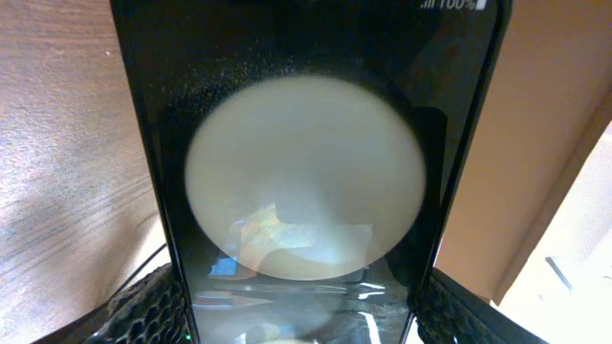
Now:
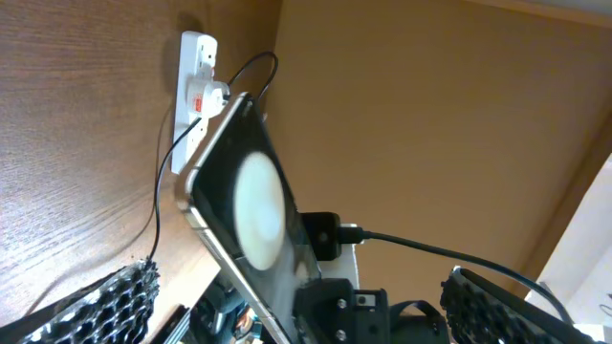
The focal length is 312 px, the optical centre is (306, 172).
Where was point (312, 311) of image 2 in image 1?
moved
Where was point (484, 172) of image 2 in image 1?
[493, 140]
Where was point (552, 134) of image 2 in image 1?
[557, 103]
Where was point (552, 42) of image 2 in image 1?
[559, 15]
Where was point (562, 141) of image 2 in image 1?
[567, 109]
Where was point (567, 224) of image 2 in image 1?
[570, 186]
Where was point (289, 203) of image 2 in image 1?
moved
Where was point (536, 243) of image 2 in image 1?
[541, 205]
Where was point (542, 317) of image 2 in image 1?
on the gripper
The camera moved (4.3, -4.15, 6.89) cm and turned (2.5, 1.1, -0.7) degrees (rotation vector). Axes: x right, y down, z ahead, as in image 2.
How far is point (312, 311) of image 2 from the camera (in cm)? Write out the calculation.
Same point in image 1: it moved, so can't triangulate
Depth ~ 19.8 cm
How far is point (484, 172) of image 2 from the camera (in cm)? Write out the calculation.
Same point in image 1: (493, 140)
Lens distortion: small
Corrected for the turn = (493, 140) rotated by (-2.5, -1.1, 0.7) degrees = (485, 156)
Parallax in y = 156 - 172 = -16 px
Pixels from centre = 156 - 172 = -16 px
Depth = (focal length * move down - pixels from centre * move ahead) / parallax = (312 * (-4.15) - (-16) * 6.89) / (-16) = (-1294.8 - (-110.24)) / (-16) = -1184.56 / (-16) = 74.0 cm
